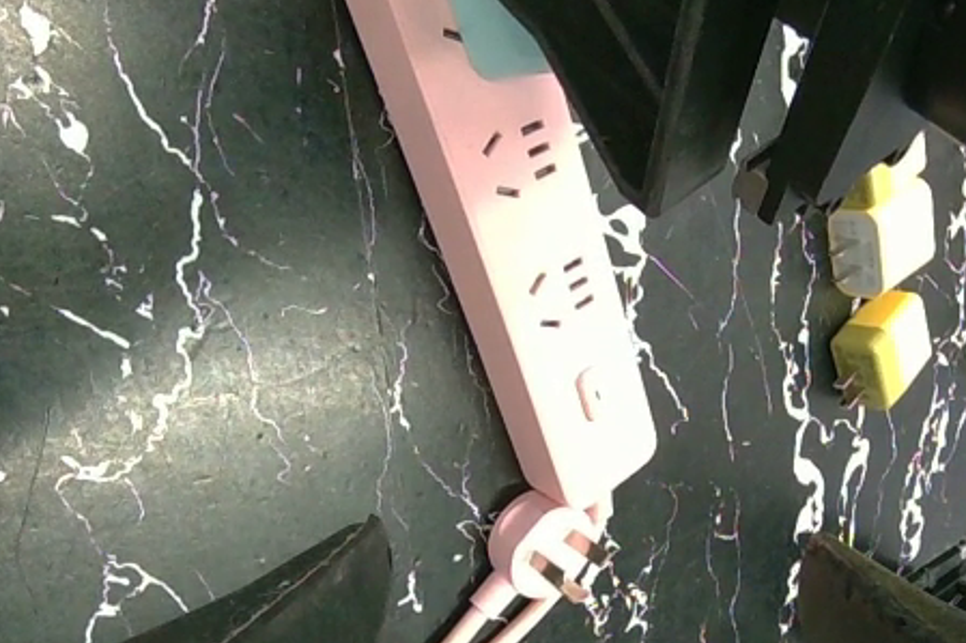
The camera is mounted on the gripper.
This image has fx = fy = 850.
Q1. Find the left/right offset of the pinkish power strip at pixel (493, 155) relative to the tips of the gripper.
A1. Left: 0.028 meters

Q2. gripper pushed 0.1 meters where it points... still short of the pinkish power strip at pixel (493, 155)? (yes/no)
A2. Yes

